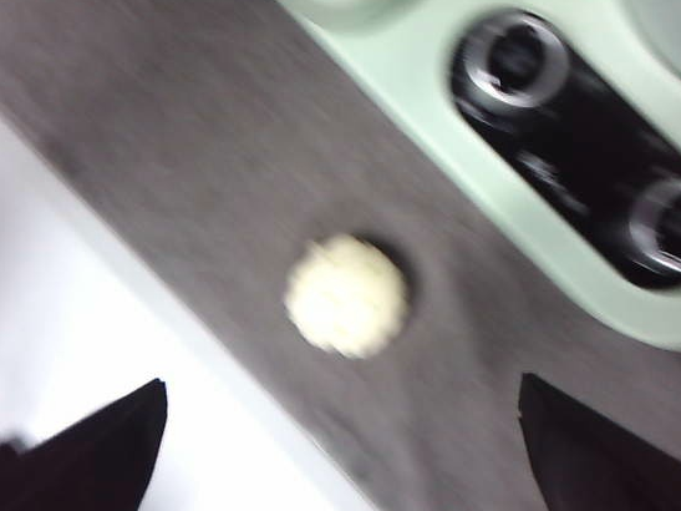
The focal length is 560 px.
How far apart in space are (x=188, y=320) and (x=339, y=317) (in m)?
0.090

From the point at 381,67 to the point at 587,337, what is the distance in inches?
6.51

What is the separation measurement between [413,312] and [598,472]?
201 mm

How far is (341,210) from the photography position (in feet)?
0.961

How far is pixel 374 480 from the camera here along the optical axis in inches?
11.53

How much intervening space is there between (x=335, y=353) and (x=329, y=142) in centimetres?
11.0

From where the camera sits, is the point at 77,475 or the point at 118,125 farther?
the point at 118,125

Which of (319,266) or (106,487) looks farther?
(319,266)

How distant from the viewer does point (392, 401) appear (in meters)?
0.292

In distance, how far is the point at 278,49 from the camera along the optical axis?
29.3 centimetres

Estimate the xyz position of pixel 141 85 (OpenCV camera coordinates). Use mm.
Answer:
(-106, -91, 302)

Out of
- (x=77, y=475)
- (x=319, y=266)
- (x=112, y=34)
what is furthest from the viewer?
(x=112, y=34)

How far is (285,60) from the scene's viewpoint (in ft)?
0.962

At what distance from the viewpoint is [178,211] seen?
302 millimetres

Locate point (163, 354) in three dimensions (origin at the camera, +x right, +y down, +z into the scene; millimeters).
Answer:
(-96, 54, 304)

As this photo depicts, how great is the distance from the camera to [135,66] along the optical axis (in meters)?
0.302

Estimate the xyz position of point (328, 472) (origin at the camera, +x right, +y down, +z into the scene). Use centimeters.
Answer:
(-0.7, 11.5, 29.5)

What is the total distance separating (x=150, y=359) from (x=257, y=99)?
5.94 inches

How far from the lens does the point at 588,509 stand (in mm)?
94

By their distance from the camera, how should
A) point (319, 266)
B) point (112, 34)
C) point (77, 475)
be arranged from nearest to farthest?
point (77, 475), point (319, 266), point (112, 34)

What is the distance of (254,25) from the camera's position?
0.965ft

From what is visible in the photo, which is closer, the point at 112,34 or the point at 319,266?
the point at 319,266

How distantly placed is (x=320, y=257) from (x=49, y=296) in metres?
0.155
